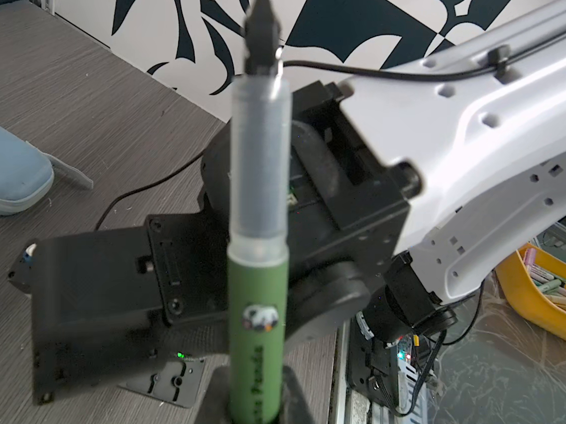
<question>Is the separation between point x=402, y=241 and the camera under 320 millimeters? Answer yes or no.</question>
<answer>Yes</answer>
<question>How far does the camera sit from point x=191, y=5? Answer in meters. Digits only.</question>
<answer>0.585</answer>
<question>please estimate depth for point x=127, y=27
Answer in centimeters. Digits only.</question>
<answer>62.8</answer>
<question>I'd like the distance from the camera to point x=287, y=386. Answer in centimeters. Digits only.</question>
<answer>7.6</answer>
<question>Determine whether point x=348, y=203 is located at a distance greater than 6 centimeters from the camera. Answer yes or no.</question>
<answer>Yes</answer>
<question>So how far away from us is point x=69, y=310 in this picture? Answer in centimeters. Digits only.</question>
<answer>11.0</answer>
